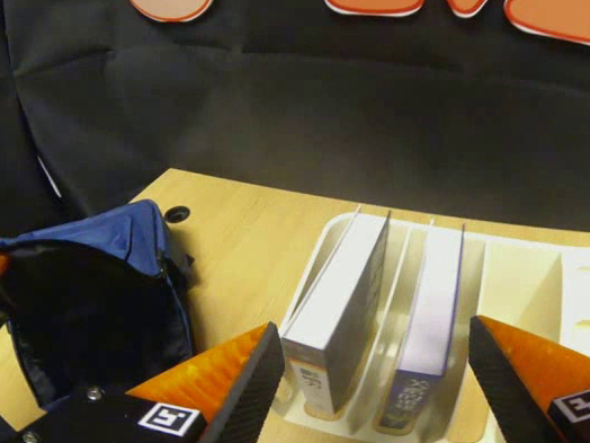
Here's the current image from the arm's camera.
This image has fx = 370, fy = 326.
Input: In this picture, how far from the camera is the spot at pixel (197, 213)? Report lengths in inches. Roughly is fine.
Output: It's about 28 inches away.
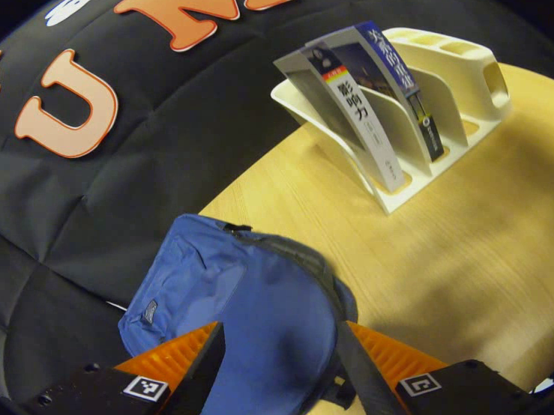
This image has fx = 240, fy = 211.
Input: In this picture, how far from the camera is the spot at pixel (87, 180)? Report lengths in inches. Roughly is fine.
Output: It's about 21 inches away.
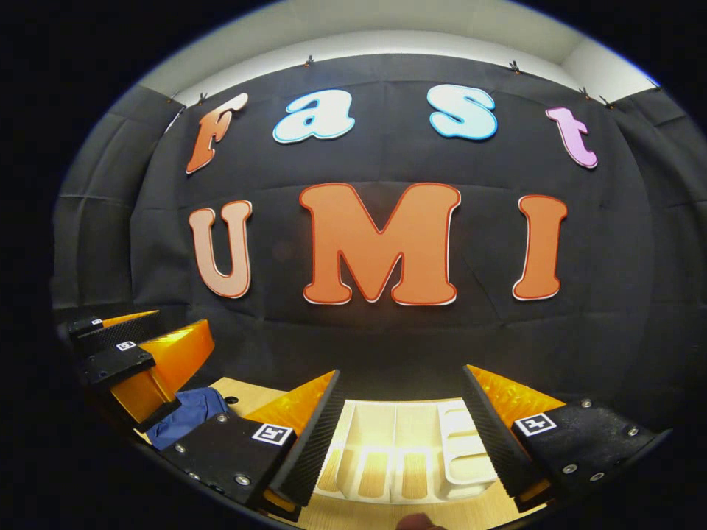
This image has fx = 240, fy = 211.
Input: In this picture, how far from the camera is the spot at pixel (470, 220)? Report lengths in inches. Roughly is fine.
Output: It's about 19 inches away.
